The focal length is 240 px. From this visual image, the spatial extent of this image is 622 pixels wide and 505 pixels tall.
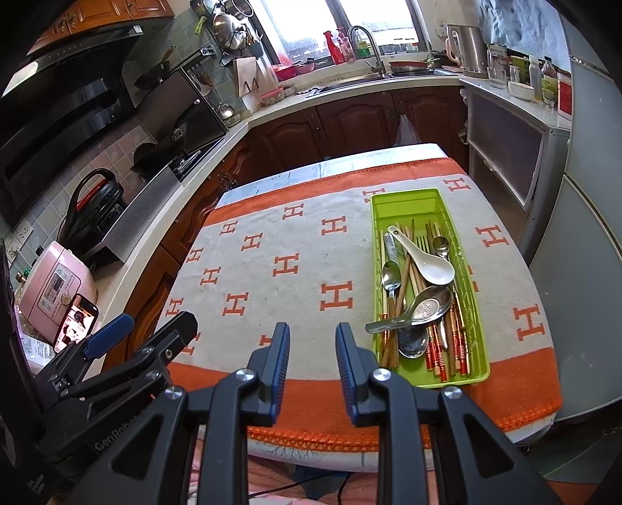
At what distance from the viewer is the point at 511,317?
21.2 centimetres

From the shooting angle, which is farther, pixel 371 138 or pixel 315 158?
pixel 315 158

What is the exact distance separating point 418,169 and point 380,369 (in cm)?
49.8

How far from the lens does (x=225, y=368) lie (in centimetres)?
31.1

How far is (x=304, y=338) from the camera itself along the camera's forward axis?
0.997ft

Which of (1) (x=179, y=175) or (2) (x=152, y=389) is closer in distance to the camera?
(2) (x=152, y=389)

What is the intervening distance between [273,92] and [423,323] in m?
1.473

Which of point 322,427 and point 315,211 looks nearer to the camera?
point 322,427

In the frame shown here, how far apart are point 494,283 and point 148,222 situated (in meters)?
0.790

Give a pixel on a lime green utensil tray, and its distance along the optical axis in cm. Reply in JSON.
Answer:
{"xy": [404, 200], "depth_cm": 36.0}

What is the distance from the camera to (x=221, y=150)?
801mm

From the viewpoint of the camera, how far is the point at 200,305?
0.413 m

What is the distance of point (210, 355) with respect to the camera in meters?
0.333

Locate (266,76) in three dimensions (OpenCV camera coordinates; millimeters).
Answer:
(-288, -1222, 1133)

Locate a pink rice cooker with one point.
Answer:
(58, 289)

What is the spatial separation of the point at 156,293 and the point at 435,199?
2.199ft

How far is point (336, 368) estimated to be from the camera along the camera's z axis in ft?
0.863

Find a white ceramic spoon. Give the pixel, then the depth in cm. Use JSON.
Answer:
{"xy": [429, 262], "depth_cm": 28.9}

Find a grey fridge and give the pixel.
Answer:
(583, 272)

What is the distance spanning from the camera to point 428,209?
35.9 centimetres

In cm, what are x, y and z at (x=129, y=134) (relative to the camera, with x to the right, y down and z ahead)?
(-95.7, -70.1, 82.0)
